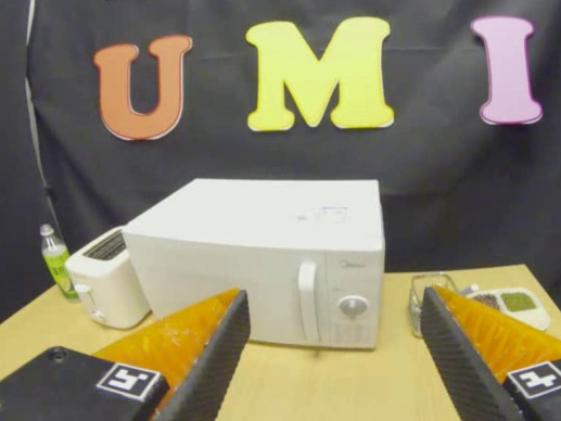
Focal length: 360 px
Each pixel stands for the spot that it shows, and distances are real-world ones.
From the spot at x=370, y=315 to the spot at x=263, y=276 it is 17.7 centimeters.
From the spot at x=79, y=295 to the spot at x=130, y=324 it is 11.9 centimeters.
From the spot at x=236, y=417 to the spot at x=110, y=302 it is 31.8 centimeters.
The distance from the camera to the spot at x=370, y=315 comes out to 50.3 centimeters.
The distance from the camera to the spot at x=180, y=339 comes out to 11.4 centimeters.
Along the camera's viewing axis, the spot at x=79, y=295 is 57.7 centimeters out.
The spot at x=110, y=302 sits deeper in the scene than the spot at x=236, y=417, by 14.0 centimeters.
